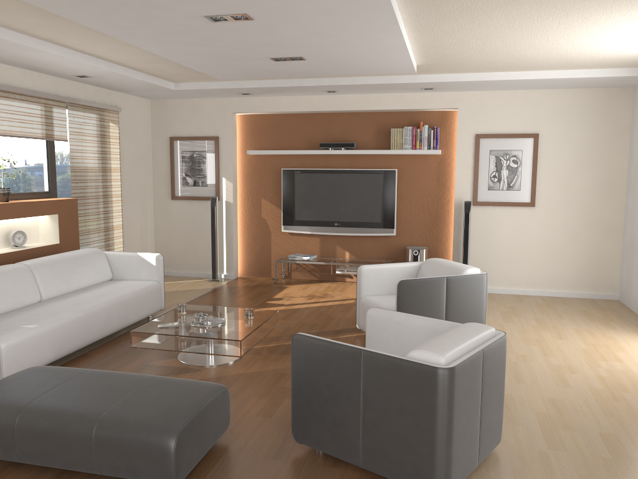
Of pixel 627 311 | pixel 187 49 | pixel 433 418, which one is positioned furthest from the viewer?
pixel 627 311

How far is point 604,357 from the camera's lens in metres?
4.58

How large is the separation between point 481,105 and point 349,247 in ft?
8.21

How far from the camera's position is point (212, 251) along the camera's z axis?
25.0 ft

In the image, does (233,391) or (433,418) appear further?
(233,391)

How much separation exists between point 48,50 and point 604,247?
20.7 ft

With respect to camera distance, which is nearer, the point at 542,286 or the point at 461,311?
the point at 461,311

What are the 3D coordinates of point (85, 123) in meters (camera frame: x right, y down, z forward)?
(-2.72, -1.35, 6.43)

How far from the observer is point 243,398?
3.71 meters

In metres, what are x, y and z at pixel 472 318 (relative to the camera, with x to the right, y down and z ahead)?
(1.31, 0.67, 4.71)

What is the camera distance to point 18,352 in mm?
3837

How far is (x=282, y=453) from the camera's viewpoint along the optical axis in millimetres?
2985

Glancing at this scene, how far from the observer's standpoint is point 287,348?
4752 millimetres

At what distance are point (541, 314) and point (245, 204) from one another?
4.18 metres

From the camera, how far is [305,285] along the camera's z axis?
743 cm

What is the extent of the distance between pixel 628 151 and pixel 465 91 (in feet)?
6.63

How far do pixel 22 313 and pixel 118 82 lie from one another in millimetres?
3049

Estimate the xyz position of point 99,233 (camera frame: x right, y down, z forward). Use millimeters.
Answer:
(-2681, -72, 6765)

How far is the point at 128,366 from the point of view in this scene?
4.30 m

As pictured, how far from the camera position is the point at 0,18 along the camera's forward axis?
3974 mm

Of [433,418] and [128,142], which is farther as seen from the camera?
[128,142]

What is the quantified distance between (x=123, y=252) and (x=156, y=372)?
6.61ft

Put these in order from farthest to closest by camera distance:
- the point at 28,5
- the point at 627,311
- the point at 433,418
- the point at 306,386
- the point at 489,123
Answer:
the point at 489,123 > the point at 627,311 > the point at 28,5 > the point at 306,386 > the point at 433,418
